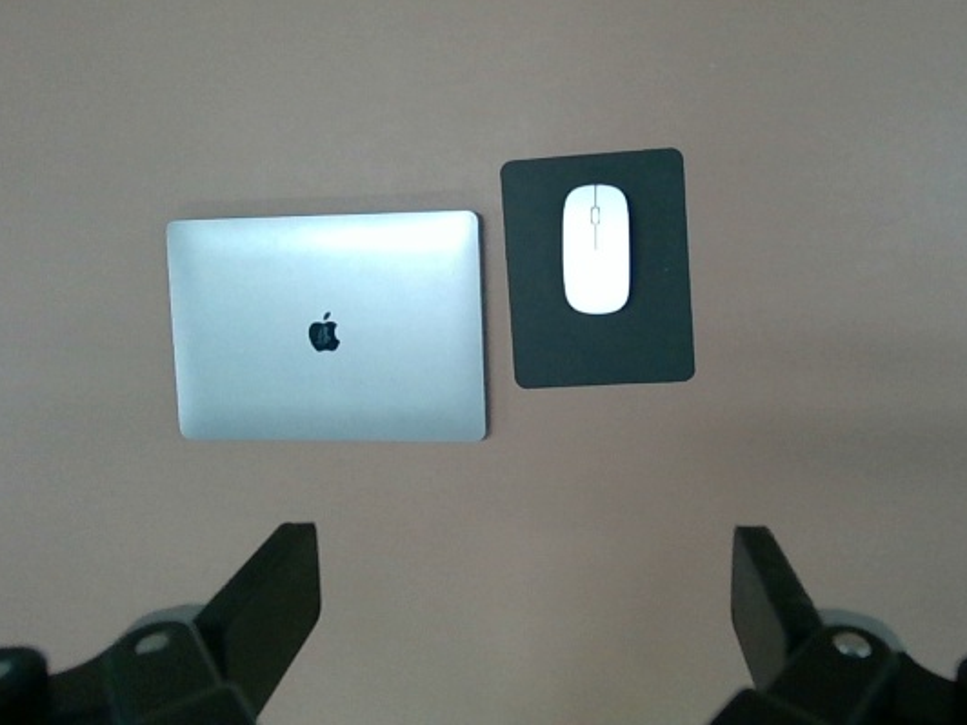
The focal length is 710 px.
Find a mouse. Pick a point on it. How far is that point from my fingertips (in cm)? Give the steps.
Where the fingertips would meet: pixel (525, 563), depth ≈ 16.4 cm
Mouse: pixel (597, 251), depth ≈ 62.1 cm
Forward = object depth - fingertip depth = 62.1 - 16.4 = 45.7 cm
Right of the fingertips ≈ 3.5 cm
Down from the fingertips ≈ -10.2 cm
Distance = √(forward² + right² + down²) = √(45.7² + 3.5² + (-10.2)²) = 47.0 cm
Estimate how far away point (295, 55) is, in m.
0.65
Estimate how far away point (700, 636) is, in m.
0.65
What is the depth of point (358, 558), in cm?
67.8
